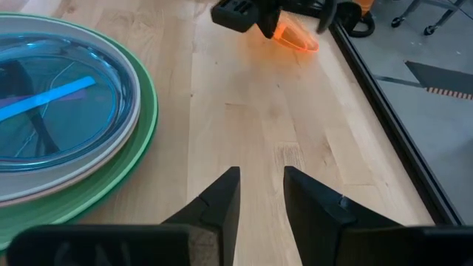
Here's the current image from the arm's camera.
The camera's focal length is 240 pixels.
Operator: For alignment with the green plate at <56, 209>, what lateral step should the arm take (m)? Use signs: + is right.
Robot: -0.133
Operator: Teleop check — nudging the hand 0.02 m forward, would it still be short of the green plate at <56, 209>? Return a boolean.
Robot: true
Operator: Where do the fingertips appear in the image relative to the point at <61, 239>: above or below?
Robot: above
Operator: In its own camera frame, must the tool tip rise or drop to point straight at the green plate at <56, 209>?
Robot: down
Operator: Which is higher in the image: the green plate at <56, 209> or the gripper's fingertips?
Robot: the gripper's fingertips
